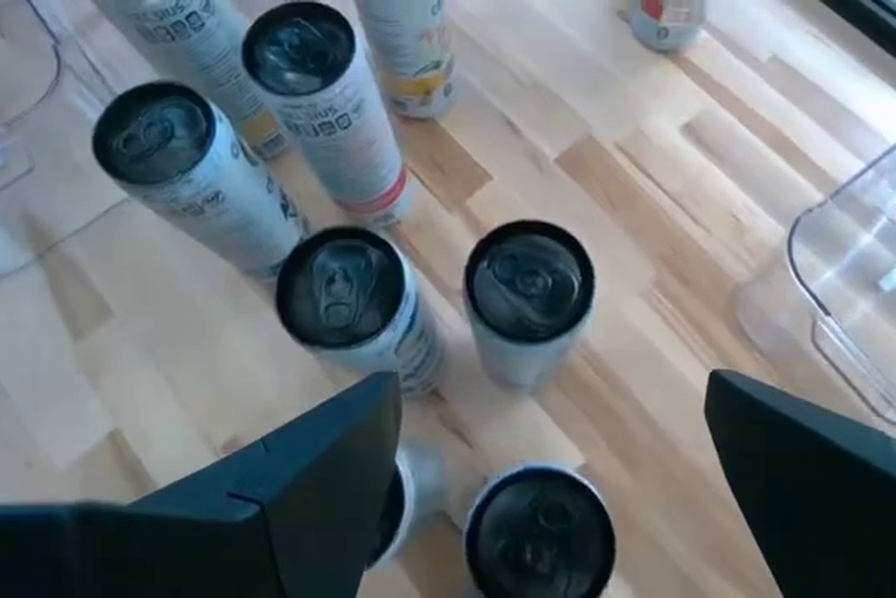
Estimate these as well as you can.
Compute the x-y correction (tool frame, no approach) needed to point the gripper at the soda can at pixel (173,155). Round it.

16 centimeters left and 3 centimeters up, then it's aligned.

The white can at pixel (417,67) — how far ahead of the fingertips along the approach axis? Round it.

Approximately 31 centimeters.

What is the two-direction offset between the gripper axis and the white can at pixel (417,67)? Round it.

Move 7 centimeters left and 8 centimeters up.

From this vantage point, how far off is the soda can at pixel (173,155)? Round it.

Roughly 24 centimeters.

